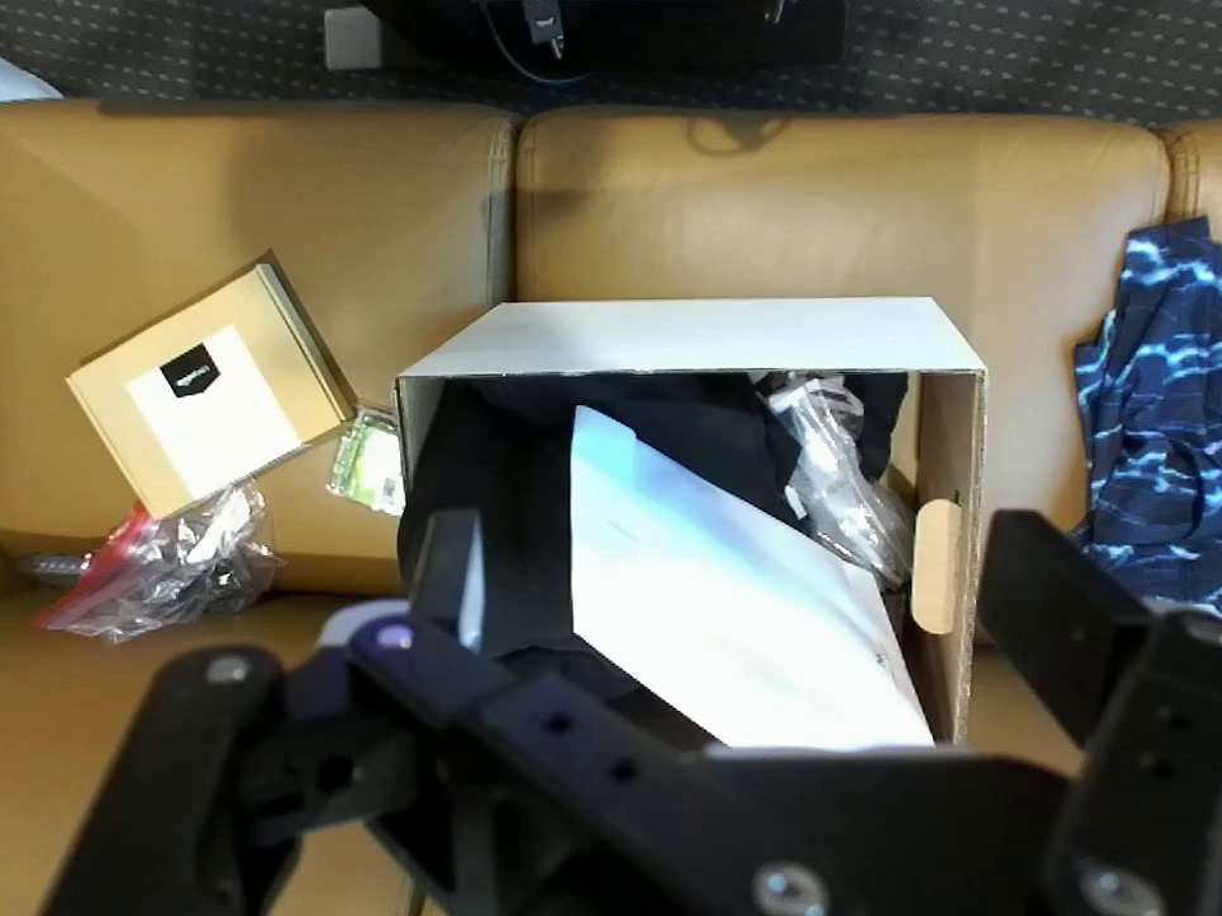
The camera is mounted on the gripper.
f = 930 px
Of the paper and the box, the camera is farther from the box.
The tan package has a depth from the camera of 89.4 centimeters.
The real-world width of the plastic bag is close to 13.1 centimeters.
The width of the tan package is 17.0 centimeters.
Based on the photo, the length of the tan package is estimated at 24.0 centimeters.
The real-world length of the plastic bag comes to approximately 20.0 centimeters.
